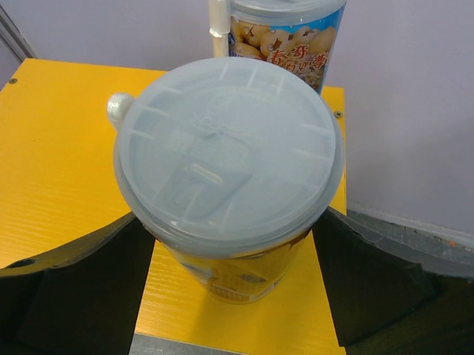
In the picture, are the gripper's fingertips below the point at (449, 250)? No.
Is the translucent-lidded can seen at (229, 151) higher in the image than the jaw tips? Yes.
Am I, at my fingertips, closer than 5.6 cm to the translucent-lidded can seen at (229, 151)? No.
